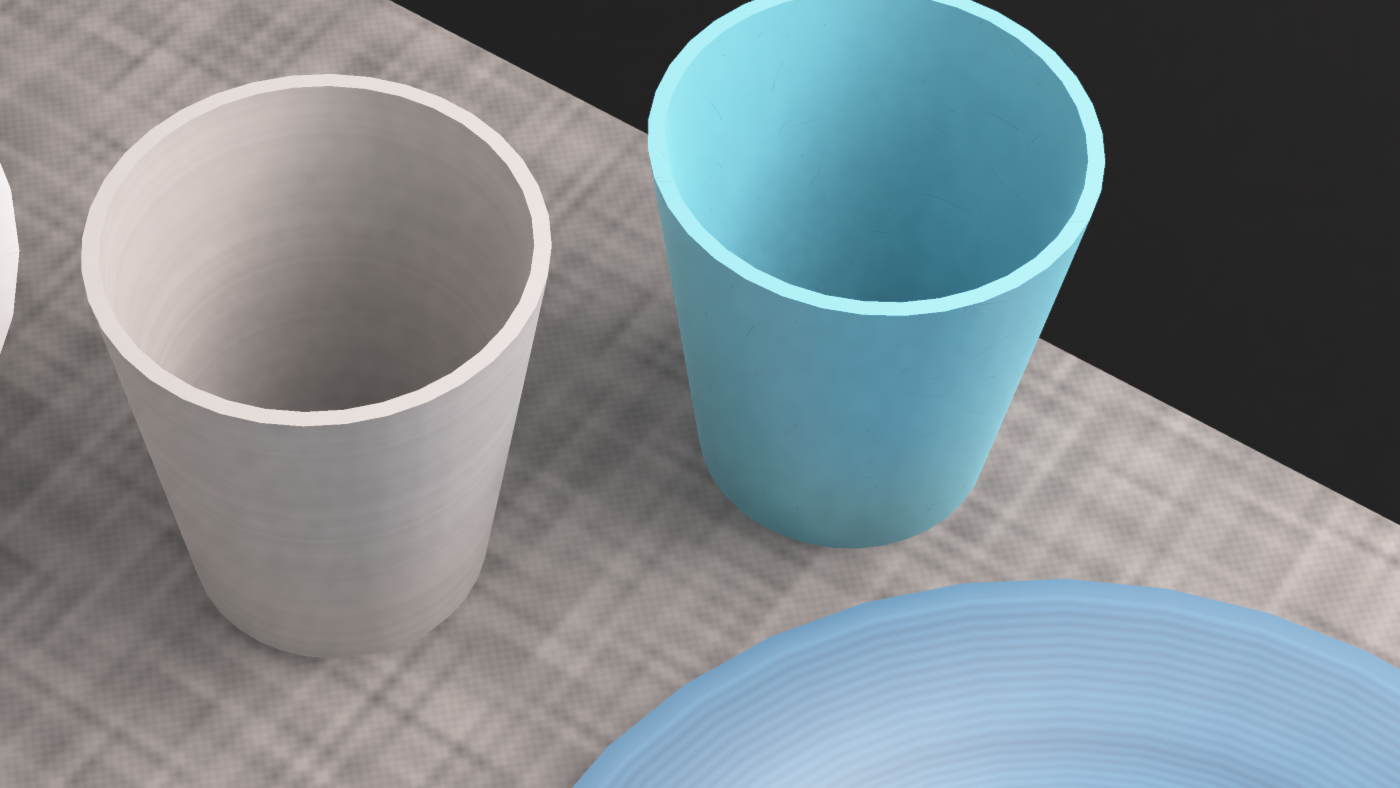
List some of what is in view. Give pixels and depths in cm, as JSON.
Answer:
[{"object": "cup", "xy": [872, 210], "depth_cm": 64.7}]

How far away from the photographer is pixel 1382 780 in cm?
59.2

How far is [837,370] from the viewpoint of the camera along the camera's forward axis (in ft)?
1.902

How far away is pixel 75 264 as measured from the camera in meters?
0.674

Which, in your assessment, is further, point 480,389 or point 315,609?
point 315,609

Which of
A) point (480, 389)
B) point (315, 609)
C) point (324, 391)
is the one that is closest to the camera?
point (480, 389)

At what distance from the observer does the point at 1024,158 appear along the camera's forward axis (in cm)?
61.7

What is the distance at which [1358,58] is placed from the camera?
1.066 metres

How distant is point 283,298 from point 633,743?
111 mm

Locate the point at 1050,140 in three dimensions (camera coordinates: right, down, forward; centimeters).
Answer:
(6.5, -4.7, 60.7)

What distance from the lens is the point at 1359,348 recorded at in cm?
115.7

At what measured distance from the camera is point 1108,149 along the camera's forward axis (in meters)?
1.164

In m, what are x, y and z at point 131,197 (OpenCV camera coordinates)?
(-0.100, -0.035, 0.578)

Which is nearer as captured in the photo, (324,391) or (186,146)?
(186,146)

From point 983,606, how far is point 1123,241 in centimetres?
60.0

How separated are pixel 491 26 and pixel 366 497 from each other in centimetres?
78.2

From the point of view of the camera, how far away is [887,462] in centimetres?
60.8

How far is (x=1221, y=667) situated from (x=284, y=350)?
0.613ft
